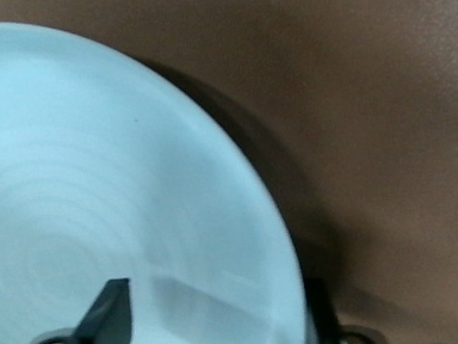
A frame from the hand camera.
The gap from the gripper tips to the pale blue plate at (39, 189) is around 2.9 inches.
